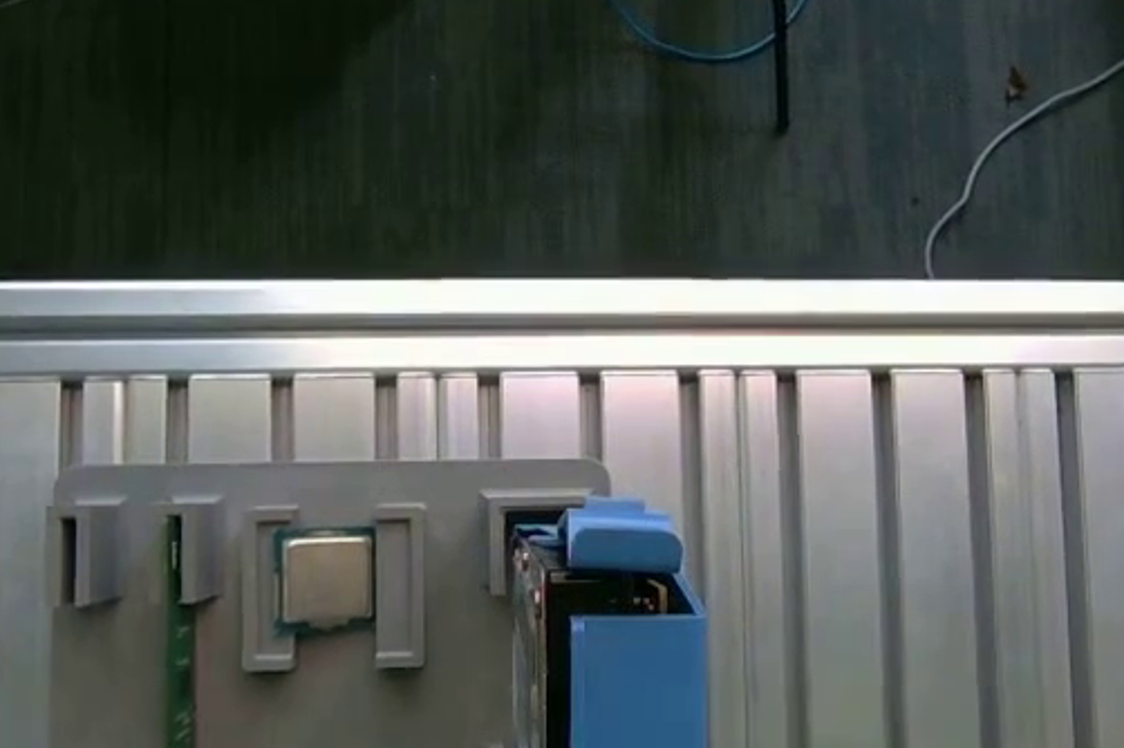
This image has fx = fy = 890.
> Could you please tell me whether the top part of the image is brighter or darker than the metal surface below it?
Darker
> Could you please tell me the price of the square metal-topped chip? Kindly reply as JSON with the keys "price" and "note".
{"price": null, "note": "The price can't be told from the photo."}
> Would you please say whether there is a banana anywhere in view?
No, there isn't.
> So which is further, the processor chip @ (323,576) or the disk @ (625,681)?
the processor chip
> Does the processor chip @ (323,576) fit in 60 millimetres of space side to side? (yes/no)
yes
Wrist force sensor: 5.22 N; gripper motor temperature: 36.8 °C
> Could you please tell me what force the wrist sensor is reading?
The wrist force sensor is reading 5.22 N.
